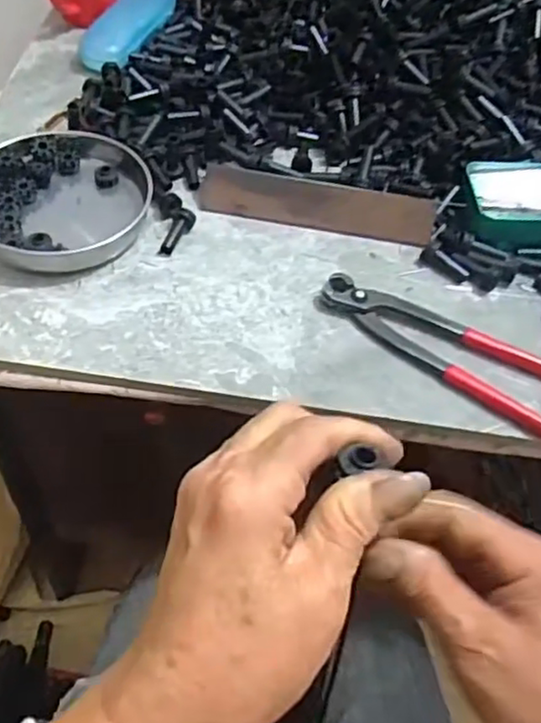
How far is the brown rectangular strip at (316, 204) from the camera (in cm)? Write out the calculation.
Opposite edges: (201, 185), (433, 225)
True size ≈ 18.4 cm
Apparent size = √((433 - 201)² + (225 - 185)²) = 235 px
Focal length ≈ 660 px
Depth = focal length × true size / apparent size = 660 × 18.4 / 235 = 51.7 cm
